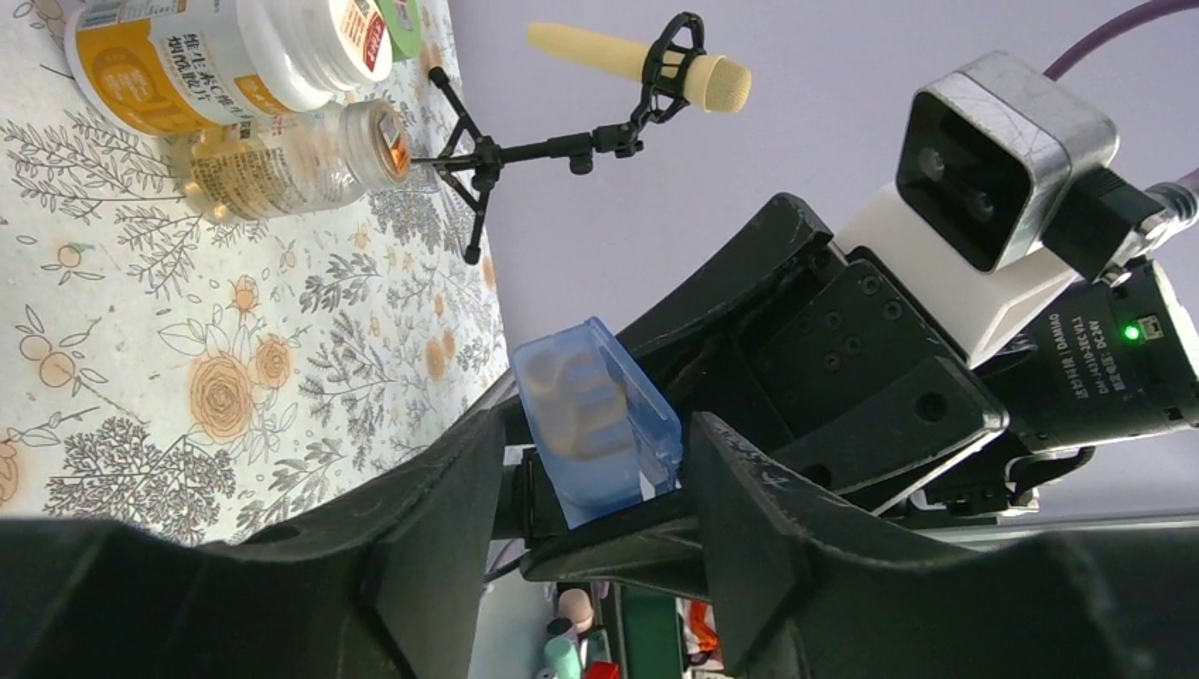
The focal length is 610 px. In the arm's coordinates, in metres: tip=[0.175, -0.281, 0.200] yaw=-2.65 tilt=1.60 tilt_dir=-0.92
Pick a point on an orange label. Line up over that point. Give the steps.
Orange label: at (118, 55)
Going straight down, the gripper lands: left of the picture
Error right in the picture ≈ -0.079 m (as if seen from straight overhead; perspective puts the point's pixel right of the landing spot)
Error up in the picture ≈ 0.139 m
Picture right, in the arm's axes = (cos(yaw), sin(yaw)) = (cos(-2.65), sin(-2.65)) = (-0.882, -0.472)
Picture up, in the arm's axes = (-sin(yaw), cos(yaw)) = (0.472, -0.882)
Move = error right · picture right + error up · picture up = -0.079 · (-0.882, -0.472) + 0.139 · (0.472, -0.882) = (0.135, -0.085) m
Goal = tip + move = (0.175, -0.281) + (0.135, -0.085) = (0.310, -0.366) m
Distance to move = √(0.135² + (-0.085)²) = 0.160 m
Already lined up (within 0.02 m)? 0.160 ≥ 0.02, so no
